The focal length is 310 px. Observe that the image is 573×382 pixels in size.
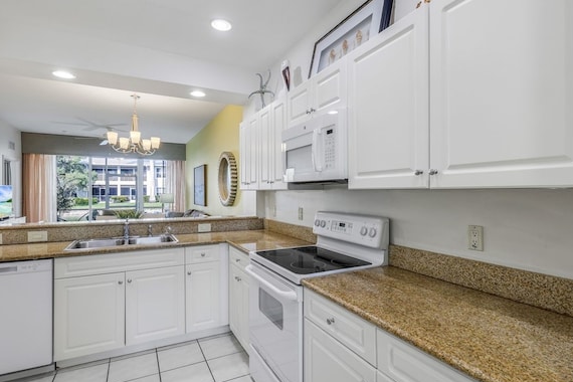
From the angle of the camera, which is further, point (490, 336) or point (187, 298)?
point (187, 298)

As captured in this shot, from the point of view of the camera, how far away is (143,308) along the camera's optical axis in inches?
97.3

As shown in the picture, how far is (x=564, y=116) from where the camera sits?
30.8 inches

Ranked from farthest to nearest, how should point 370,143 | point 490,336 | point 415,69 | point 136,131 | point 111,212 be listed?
point 111,212
point 136,131
point 370,143
point 415,69
point 490,336

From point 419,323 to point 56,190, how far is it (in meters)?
9.03

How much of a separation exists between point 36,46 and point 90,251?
1662mm

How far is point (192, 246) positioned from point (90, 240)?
0.96m

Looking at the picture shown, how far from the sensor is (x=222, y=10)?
7.53ft

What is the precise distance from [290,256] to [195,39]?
2023mm

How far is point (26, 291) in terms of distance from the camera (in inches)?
84.2

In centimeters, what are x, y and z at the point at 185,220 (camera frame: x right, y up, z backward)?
(-105, -31, -322)

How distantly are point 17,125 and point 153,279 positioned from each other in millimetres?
6055

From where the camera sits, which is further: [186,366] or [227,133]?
[227,133]

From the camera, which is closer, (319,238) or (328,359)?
(328,359)

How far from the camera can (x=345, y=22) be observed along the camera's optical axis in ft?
6.81

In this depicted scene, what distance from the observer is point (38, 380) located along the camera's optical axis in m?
2.17

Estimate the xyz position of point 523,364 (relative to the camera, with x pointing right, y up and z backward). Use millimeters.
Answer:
(602, -441, -743)

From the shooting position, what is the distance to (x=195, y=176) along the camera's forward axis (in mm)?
7114

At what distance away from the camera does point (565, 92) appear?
2.56 ft

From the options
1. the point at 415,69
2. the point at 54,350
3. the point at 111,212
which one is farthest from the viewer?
the point at 111,212

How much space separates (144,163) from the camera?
837 centimetres

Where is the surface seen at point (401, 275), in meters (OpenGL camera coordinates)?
(0.59, -0.44, -1.54)

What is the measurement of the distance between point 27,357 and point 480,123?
9.88 feet
